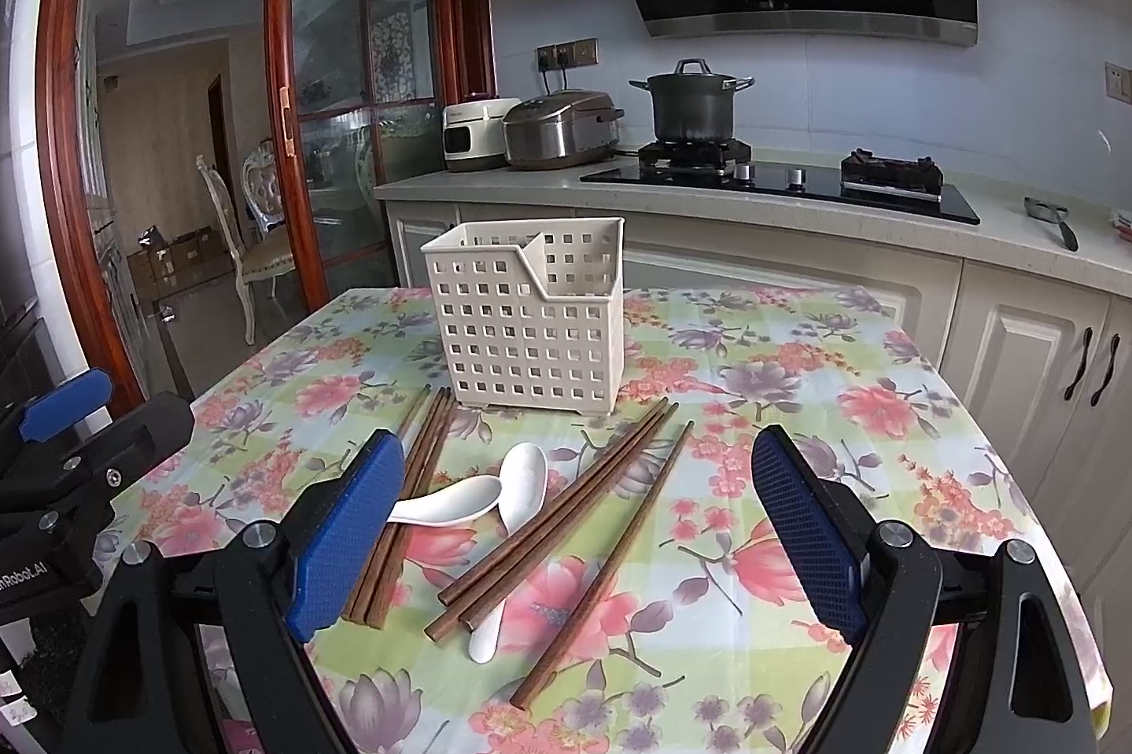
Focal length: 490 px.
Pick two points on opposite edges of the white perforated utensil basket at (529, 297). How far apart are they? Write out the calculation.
Real span ≈ 16.2 cm
Opposite edges: (522, 220), (522, 406)
Apparent span = 406 − 220 = 186 px
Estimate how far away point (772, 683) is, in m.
0.17
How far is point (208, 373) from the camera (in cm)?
203.2
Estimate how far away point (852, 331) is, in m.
0.50
